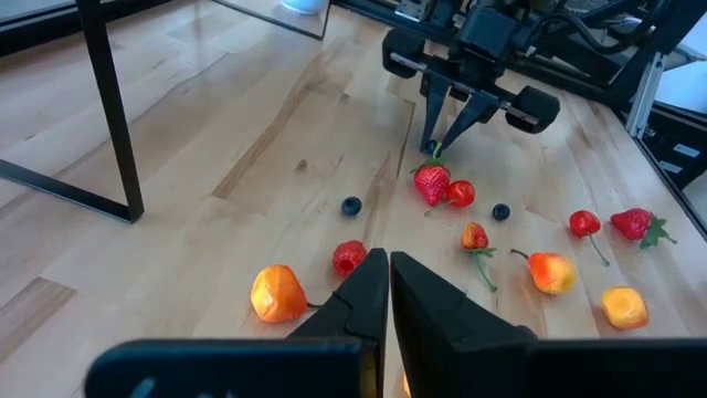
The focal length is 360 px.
- Seen from the camera, which direction should I sweep my arm to get from the strawberry at <636, 222> over to the dark berry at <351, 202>: right or left?
- Left
- In a mirrored copy of this image, which would be further right, the dark berry or the strawberry at <636, 222>?
- The dark berry
